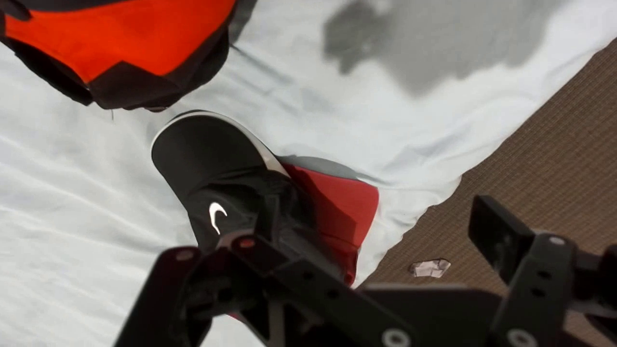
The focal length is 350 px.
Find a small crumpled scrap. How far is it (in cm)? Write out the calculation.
Position in the image: (430, 268)
Endpoints: (410, 273), (449, 266)
Apparent size = √((449 - 410)² + (273 - 266)²) = 40 px
Real size ≈ 17.1 cm
Distance from the camera = focal length × real size / apparent size = 350 × 17.1 / 40 = 149.6 cm
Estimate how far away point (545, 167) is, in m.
1.266
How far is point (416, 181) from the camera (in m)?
0.364
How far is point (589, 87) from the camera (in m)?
1.103
